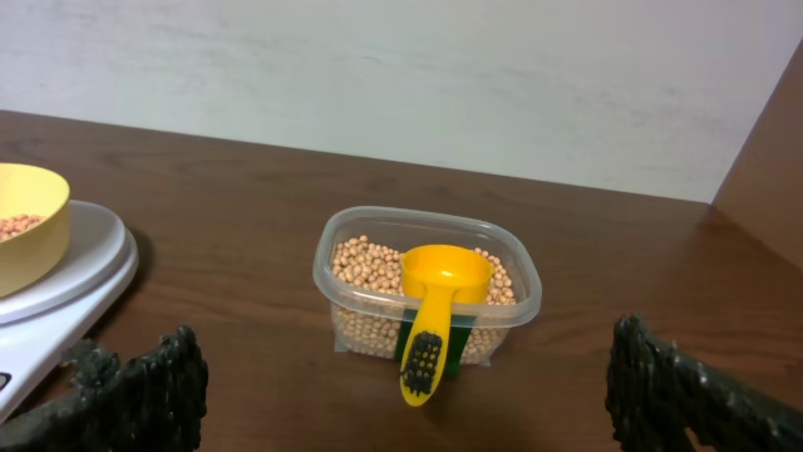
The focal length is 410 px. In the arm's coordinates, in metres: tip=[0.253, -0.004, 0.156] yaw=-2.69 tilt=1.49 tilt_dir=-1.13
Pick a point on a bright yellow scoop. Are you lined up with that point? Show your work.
Bright yellow scoop: at (433, 315)
Where the gripper would land, going straight down: below the picture
Offset right in the picture ≈ 0.031 m
Offset up in the picture ≈ 0.114 m
Picture right, in the arm's axes = (cos(yaw), sin(yaw)) = (cos(-2.69), sin(-2.69)) = (-0.900, -0.436)
Picture up, in the arm's axes = (-sin(yaw), cos(yaw)) = (0.436, -0.900)
Move = offset right · picture right + offset up · picture up = 0.031 · (-0.900, -0.436) + 0.114 · (0.436, -0.900) = (0.022, -0.116) m
New position = tip + move = (0.253, -0.004) + (0.022, -0.116) = (0.275, -0.120) m
Length of the move = √(0.022² + (-0.116)²) = 0.118 m
Lined up (within 0.02 m)? 0.118 ≥ 0.02, so no
